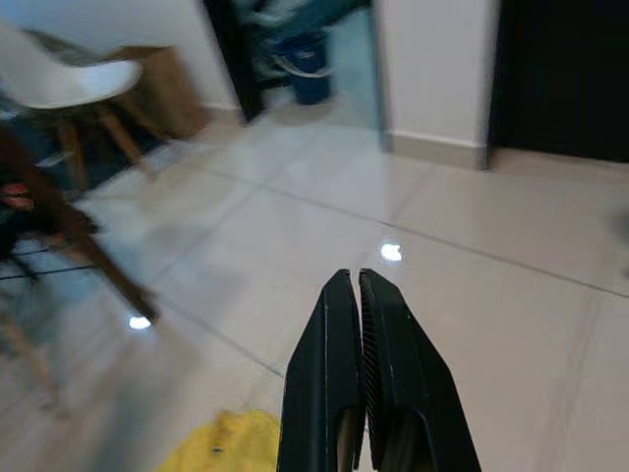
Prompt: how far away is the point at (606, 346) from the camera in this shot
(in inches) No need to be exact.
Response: The camera is separated from the point at (606, 346) by 30 inches.

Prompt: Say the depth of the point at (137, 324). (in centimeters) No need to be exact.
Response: In camera coordinates, the point at (137, 324) has a depth of 105 centimeters.

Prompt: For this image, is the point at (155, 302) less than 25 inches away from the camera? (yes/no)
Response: No.

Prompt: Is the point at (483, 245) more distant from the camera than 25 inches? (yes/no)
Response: Yes.

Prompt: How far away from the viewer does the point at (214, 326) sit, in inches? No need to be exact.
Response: The point at (214, 326) is at a depth of 39 inches.

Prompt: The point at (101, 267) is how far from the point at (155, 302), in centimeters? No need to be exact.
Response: The direct distance between the point at (155, 302) and the point at (101, 267) works out to 23 centimeters.

